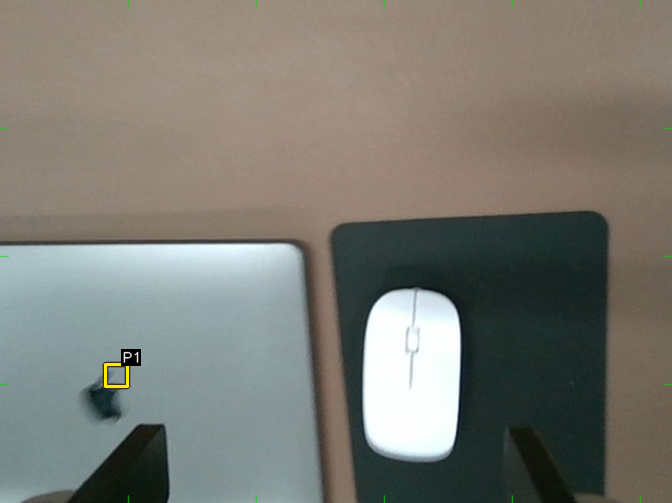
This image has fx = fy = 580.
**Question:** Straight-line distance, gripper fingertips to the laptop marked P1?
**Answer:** ~28 cm.

